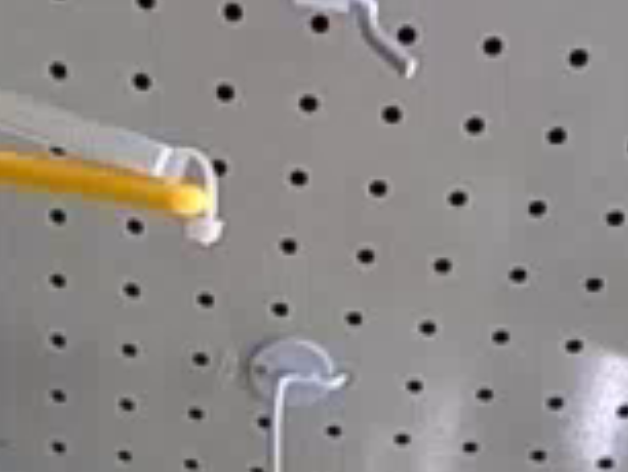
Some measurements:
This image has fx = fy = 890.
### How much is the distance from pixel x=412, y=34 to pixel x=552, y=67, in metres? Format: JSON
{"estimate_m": 0.048}

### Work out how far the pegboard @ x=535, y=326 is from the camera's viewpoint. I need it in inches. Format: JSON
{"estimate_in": 13.8}

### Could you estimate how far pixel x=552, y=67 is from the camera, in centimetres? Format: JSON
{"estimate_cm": 29.6}

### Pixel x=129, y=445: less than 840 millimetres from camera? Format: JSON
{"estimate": true}

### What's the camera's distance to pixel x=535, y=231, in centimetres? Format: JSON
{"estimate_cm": 32.8}

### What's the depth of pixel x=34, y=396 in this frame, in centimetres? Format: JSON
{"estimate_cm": 37.6}

